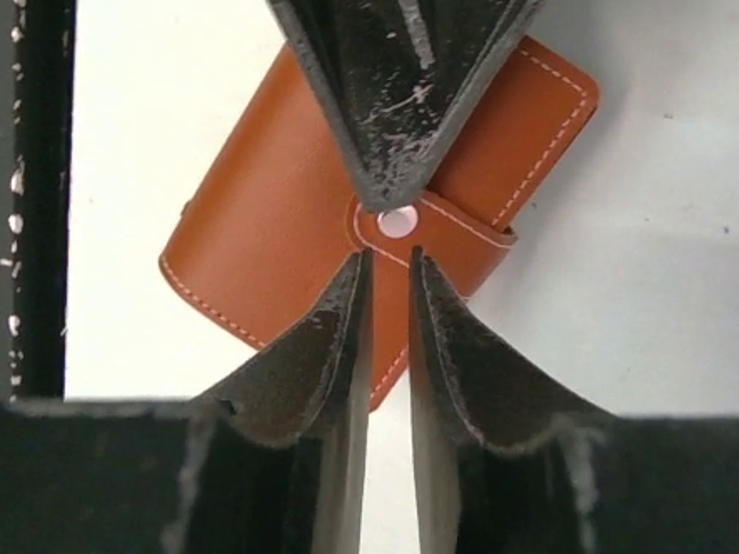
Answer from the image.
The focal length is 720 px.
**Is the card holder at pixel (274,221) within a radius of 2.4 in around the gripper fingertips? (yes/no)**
Yes.

